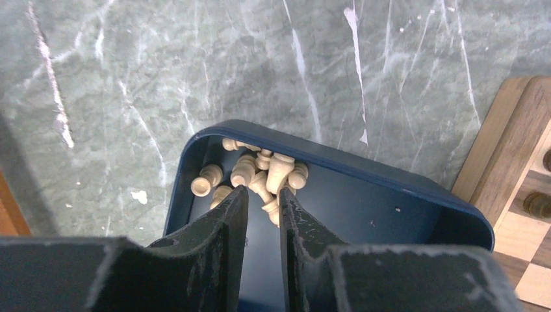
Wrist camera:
**Tell me if pixel (29, 60) is nearer to the camera than 30 cm.**
yes

**Where along the depth axis is pixel (324, 58), counting from the camera? Roughly is fine.**
Maybe 19 cm.

**depth of pixel (525, 48)
Roughly is fine.**
Somewhere near 19 cm.

**Along the viewing direction, how far away is pixel (192, 249)? Roughly is fine.**
The camera is 7 cm from pixel (192, 249).

**How far is pixel (80, 45) from where the picture was taken? Roughly is fine.**
It's 20 cm away.

